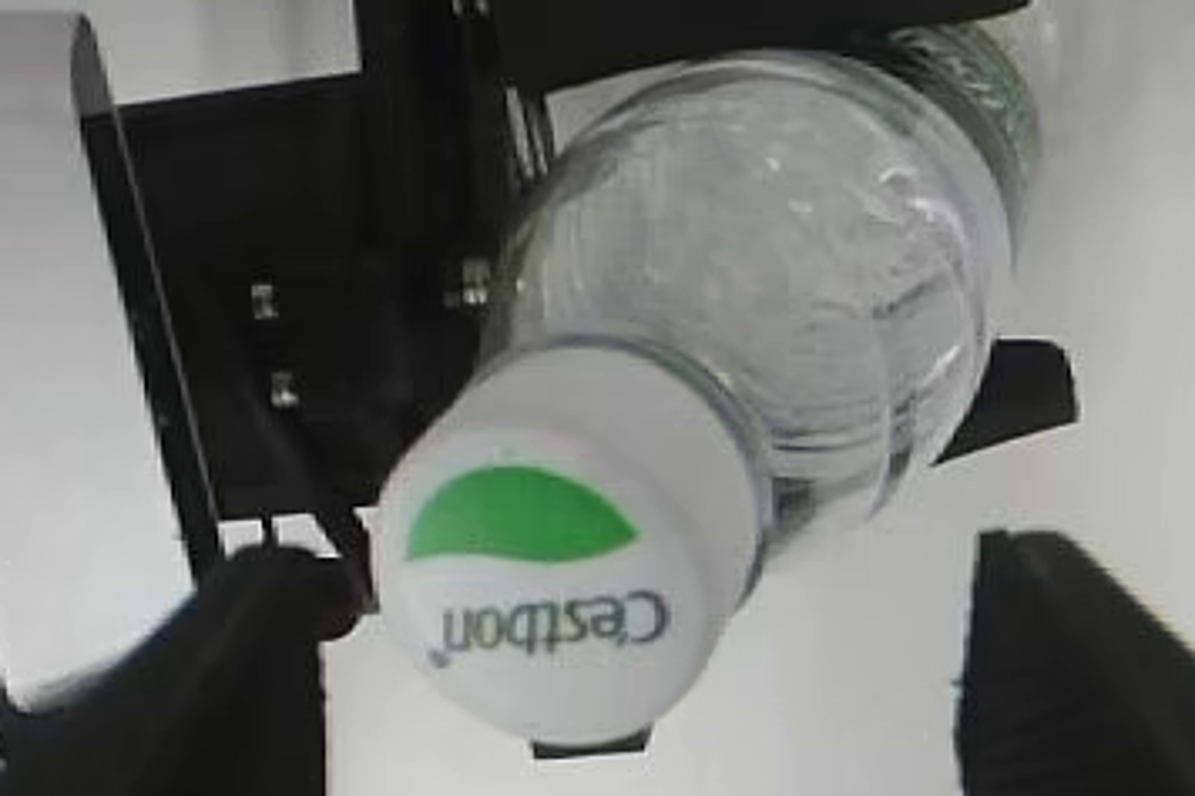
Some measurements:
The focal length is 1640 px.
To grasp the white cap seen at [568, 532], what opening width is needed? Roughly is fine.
3 centimetres
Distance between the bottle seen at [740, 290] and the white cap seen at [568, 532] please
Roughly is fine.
6 centimetres
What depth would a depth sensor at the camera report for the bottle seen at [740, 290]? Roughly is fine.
19 centimetres
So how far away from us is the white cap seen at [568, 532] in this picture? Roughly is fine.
14 centimetres
